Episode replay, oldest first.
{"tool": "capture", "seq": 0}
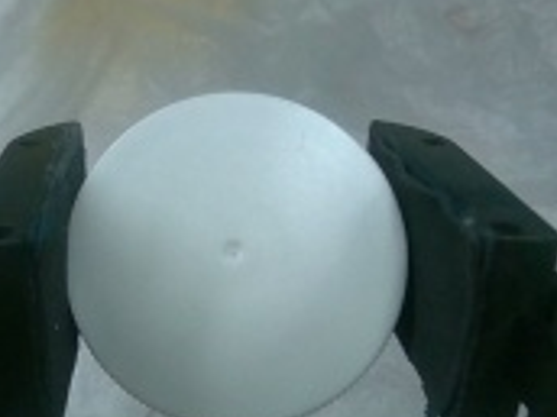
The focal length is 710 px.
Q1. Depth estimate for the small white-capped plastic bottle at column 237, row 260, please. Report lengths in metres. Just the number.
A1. 0.077

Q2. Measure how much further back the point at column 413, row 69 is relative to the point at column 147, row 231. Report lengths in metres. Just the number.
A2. 0.160

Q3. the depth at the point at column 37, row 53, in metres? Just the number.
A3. 0.272

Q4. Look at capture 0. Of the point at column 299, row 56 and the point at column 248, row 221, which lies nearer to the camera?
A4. point at column 248, row 221

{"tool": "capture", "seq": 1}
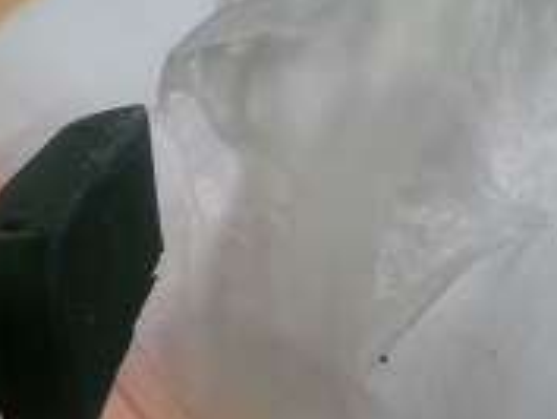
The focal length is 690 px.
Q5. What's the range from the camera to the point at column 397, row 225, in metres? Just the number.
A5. 0.211

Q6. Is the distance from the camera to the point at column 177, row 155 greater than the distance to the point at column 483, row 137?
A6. Yes

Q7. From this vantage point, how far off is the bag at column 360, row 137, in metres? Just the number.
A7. 0.234

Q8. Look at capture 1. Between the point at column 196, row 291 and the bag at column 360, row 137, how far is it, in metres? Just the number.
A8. 0.075

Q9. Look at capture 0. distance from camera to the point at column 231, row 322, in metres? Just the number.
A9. 0.076

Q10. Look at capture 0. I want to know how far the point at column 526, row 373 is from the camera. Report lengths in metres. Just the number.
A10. 0.073

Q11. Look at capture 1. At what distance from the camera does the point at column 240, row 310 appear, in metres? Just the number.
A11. 0.214

